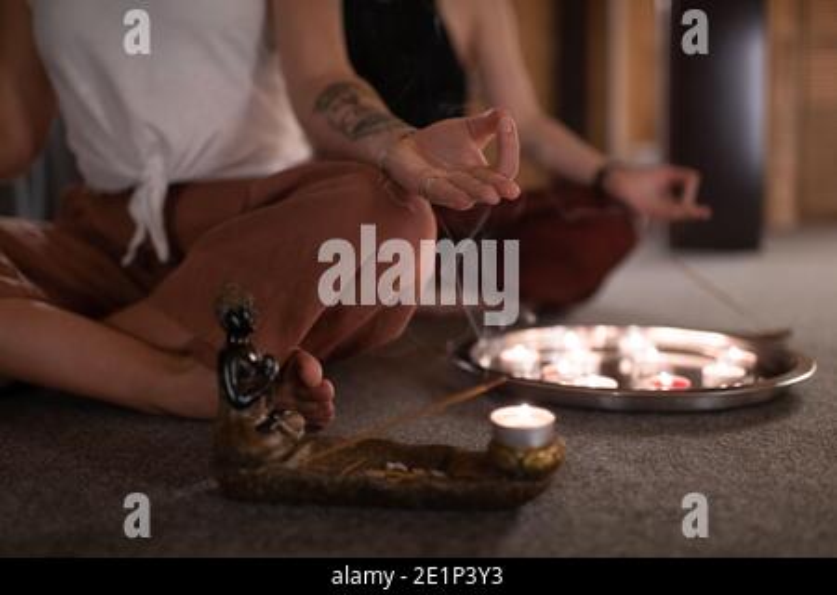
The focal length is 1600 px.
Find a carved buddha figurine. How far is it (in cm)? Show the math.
Location: (250, 393)
Edge pixels: (229, 287), (263, 463)
Apparent span = √((263 − 229)² + (463 − 287)²) = 179 px
True span ≈ 10.5 cm
Distance from the camera = focal length × true span ÷ apparent span = 1600 × 10.5 ÷ 179 = 93.9 cm
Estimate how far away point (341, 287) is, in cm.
106.7
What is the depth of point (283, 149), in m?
1.245
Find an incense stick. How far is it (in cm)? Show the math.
Location: (411, 417)
Edge pixels: (305, 462), (506, 378)
Apparent span = √((506 − 305)² + (462 − 378)²) = 218 px
True span ≈ 14.1 cm
Distance from the camera = focal length × true span ÷ apparent span = 1600 × 14.1 ÷ 218 = 103.5 cm
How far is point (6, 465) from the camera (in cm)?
102.4
